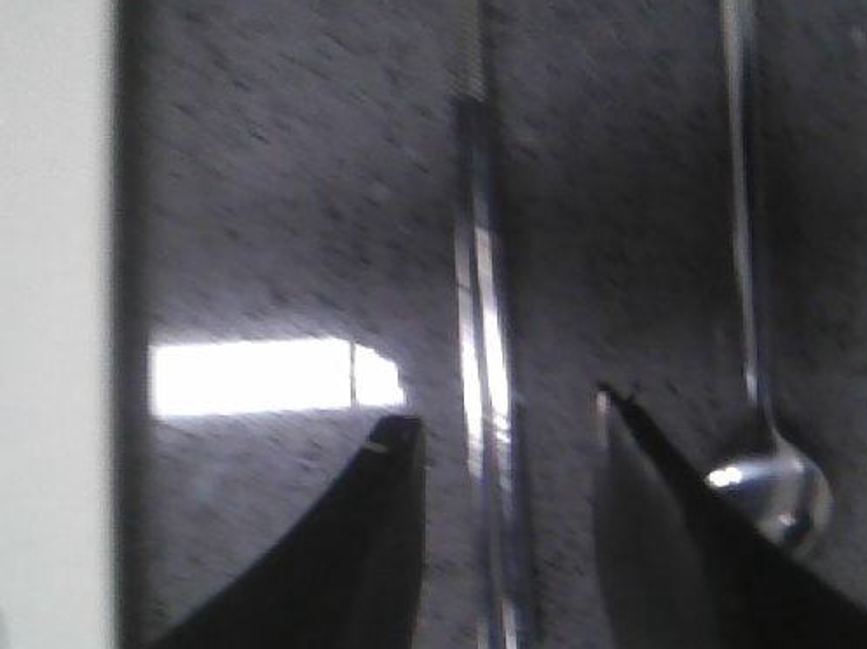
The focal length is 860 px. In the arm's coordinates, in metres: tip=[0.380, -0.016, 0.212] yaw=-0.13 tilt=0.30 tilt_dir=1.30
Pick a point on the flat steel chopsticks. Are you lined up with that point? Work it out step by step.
Flat steel chopsticks: at (482, 368)
Where the gripper would land: (498, 345)
Error right in the image ≈ -0.004 m
Error up in the image ≈ -0.006 m
Image right, in the arm's axes = (cos(yaw), sin(yaw)) = (cos(-0.13), sin(-0.13)) = (0.992, -0.130)
Image up, in the arm's axes = (-sin(yaw), cos(yaw)) = (0.130, 0.992)
Move = error right × image right + error up × image up = -0.004 × (0.992, -0.130) + (-0.006) × (0.130, 0.992) = (-0.005, -0.005) m
New position = tip + move = (0.380, -0.016) + (-0.005, -0.005) = (0.375, -0.021) m
Distance to move = √((-0.005)² + (-0.005)²) = 0.007 m
Lined up (within 0.02 m)? 0.007 < 0.02, so yes
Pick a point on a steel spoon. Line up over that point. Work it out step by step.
Steel spoon: at (750, 245)
Where the gripper would land: (498, 345)
Error right in the image ≈ 0.063 m
Error up in the image ≈ 0.023 m
Image right, in the arm's axes = (cos(yaw), sin(yaw)) = (cos(-0.13), sin(-0.13)) = (0.992, -0.130)
Image up, in the arm's axes = (-sin(yaw), cos(yaw)) = (0.130, 0.992)
Move = error right × image right + error up × image up = 0.063 × (0.992, -0.130) + 0.023 × (0.130, 0.992) = (0.065, 0.015) m
New position = tip + move = (0.380, -0.016) + (0.065, 0.015) = (0.445, -0.001) m
Distance to move = √(0.065² + 0.015²) = 0.067 m
Lined up before the move (within 0.02 m)? 0.067 ≥ 0.02, so no
